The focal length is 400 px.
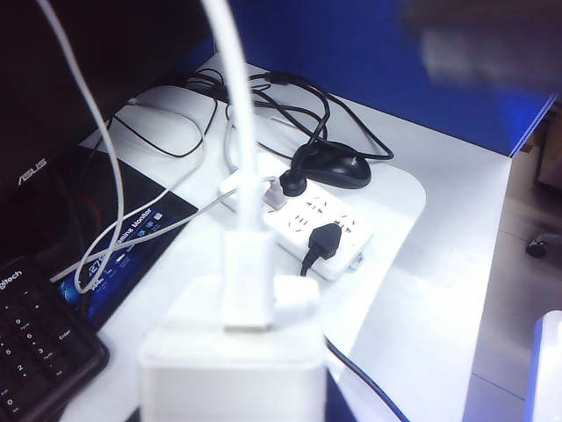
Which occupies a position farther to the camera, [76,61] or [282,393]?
[76,61]

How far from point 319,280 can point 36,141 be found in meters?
0.310

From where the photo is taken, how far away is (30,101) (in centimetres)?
30.9

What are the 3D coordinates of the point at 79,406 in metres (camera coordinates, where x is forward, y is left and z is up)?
(0.363, 0.190, -0.176)

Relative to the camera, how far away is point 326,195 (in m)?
0.504

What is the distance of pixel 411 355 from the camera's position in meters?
0.471

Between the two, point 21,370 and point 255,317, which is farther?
point 21,370

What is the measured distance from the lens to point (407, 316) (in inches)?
19.71

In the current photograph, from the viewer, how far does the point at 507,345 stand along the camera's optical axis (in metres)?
1.301

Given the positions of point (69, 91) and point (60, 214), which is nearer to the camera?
point (69, 91)

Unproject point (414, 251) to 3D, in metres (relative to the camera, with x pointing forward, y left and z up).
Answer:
(0.561, -0.176, -0.056)

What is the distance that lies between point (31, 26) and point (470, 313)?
539mm

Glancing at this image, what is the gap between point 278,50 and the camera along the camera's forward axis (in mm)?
767

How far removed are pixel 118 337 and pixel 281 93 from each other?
52.9 cm

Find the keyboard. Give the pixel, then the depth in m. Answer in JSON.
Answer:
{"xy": [34, 344], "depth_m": 0.355}

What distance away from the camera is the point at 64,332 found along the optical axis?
0.364 meters

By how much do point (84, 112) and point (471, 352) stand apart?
0.494m

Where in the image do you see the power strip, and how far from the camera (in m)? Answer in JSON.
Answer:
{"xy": [299, 219], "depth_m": 0.477}

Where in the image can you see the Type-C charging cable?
(239, 140)

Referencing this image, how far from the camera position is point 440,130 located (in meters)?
0.725
